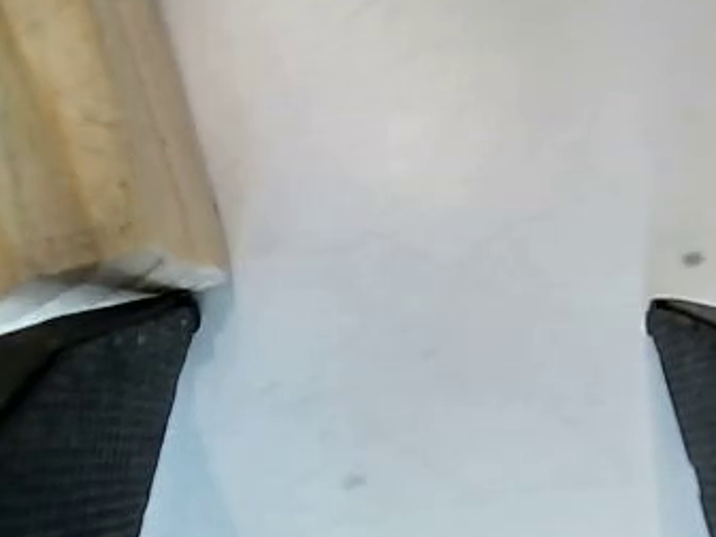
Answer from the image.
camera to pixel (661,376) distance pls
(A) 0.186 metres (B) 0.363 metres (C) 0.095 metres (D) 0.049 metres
(C)

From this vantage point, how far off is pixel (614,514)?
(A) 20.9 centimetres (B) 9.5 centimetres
(B)

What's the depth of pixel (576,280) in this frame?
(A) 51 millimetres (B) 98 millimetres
(B)

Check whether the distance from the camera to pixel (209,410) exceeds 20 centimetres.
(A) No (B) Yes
(A)

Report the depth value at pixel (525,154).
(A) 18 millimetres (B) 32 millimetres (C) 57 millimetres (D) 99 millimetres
(D)

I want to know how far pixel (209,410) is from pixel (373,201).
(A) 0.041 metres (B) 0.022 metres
(A)

